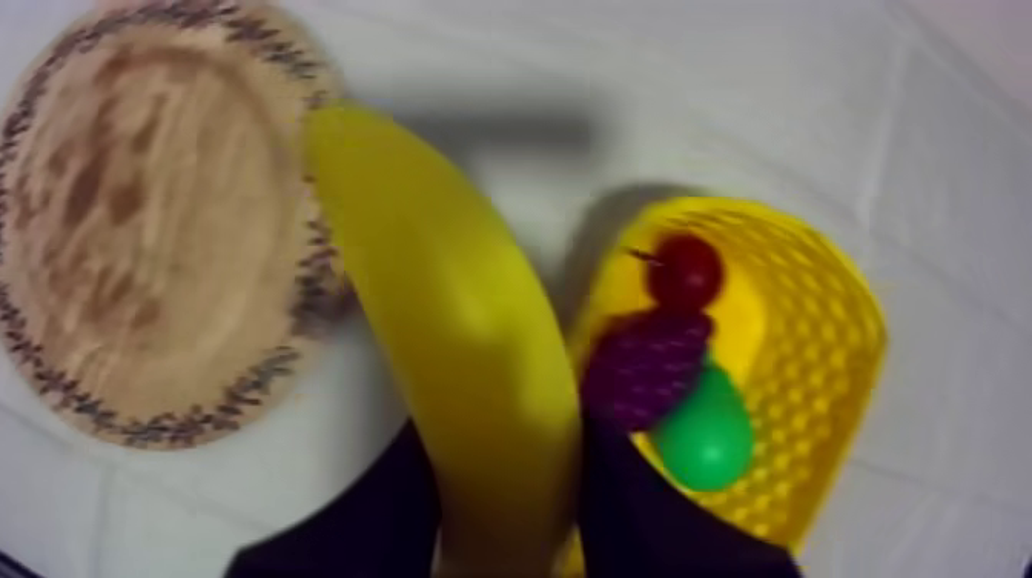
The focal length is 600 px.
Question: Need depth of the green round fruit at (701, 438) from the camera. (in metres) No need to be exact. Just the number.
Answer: 0.33

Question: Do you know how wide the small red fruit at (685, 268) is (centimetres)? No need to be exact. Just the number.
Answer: 5

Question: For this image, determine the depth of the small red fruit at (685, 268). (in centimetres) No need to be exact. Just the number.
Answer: 34

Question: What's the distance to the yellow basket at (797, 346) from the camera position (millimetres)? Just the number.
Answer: 359

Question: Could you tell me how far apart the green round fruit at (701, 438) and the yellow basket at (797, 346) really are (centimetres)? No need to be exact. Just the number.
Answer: 9

